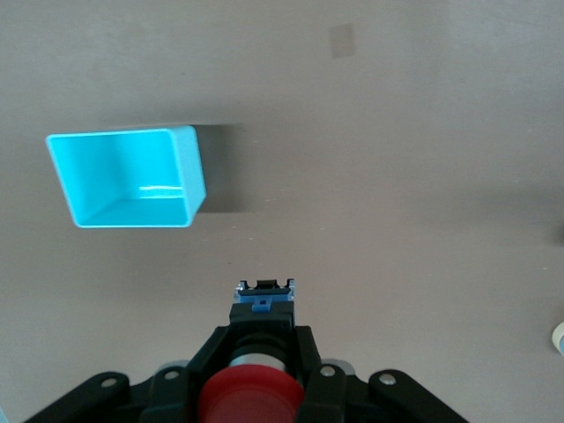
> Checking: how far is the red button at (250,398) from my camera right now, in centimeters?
11.2
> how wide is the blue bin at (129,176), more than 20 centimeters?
No.
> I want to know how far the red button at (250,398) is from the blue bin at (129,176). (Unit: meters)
0.396
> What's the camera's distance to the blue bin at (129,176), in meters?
0.441
